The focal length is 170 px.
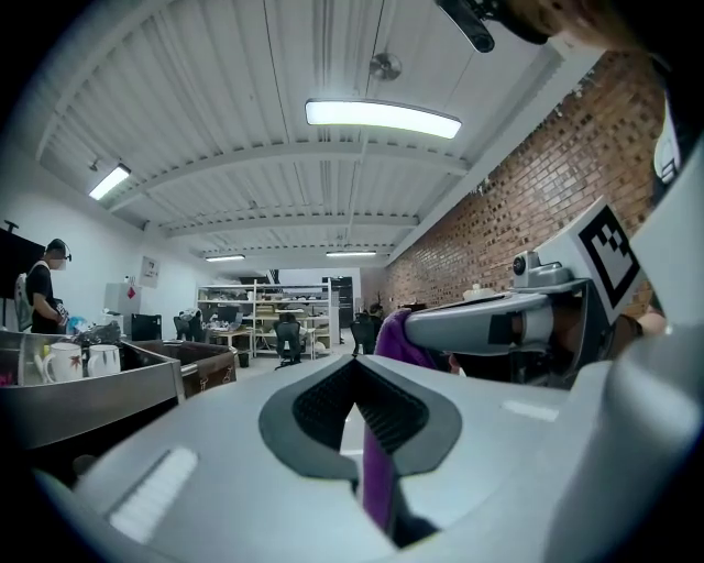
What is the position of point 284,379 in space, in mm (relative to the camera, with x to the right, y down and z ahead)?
(-36, 55, 73)

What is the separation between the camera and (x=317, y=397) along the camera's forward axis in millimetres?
70

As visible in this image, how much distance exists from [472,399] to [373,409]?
0.188 ft

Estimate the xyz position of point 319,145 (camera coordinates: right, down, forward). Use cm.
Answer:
(-41.0, -151.5, 167.3)

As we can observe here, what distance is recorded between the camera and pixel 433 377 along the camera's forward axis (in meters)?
0.07

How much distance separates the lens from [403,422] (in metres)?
0.06

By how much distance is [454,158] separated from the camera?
1.91m

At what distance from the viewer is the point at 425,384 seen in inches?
2.53

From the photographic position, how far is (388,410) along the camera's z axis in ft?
0.23

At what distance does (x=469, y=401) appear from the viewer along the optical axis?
4.9cm

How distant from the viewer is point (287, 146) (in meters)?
1.63

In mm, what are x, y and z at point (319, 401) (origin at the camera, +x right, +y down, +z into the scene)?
(-18, 66, 71)

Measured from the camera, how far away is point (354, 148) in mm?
1712
